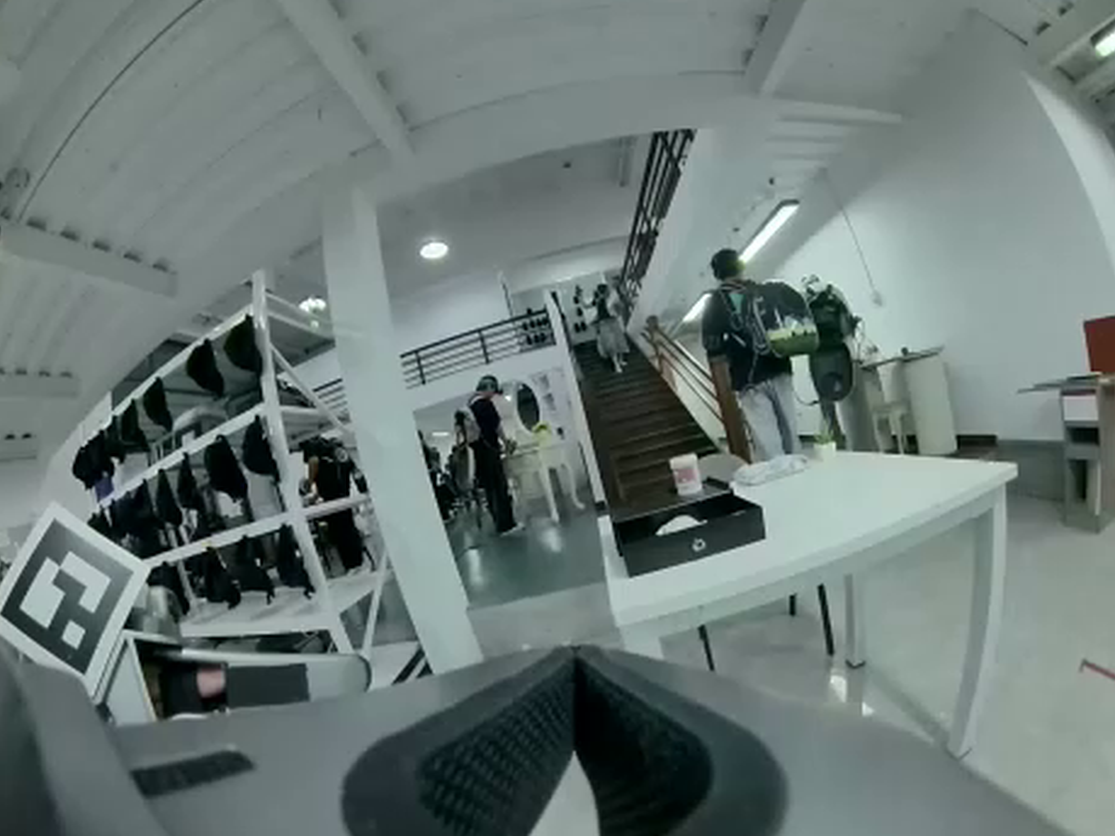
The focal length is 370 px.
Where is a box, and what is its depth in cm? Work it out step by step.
Position in the image: (686, 535)
Opposite edges: (617, 551), (761, 513)
Apparent size = √((761 − 617)² + (551 − 513)²) = 149 px
True size ≈ 24.5 cm
Distance = focal length × true size / apparent size = 370 × 24.5 / 149 = 60.8 cm
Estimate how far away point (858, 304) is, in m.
2.703
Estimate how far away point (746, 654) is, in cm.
136.5
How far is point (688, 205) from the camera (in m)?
2.913
